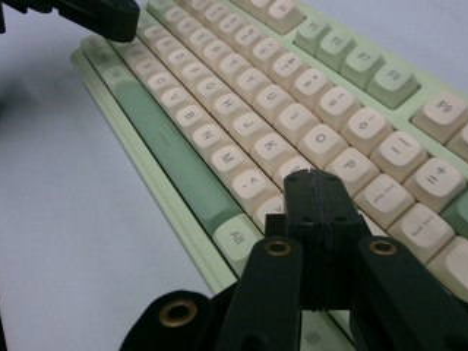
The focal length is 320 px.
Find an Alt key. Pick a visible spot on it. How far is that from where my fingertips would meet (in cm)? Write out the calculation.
Where the fingertips would meet: at (306, 193), depth ≈ 11.2 cm
Alt key: at (230, 236), depth ≈ 13.0 cm
Ahead = object depth − fingertip depth = 13.0 − 11.2 = 1.8 cm
Right of the fingertips ≈ -3.0 cm
Down from the fingertips ≈ 1.8 cm
Distance = √(ahead² + right² + down²) = √(1.8² + (-3.0)² + 1.8²) = 3.9 cm
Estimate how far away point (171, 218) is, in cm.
14.6
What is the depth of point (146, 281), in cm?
15.4
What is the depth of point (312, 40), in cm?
17.2
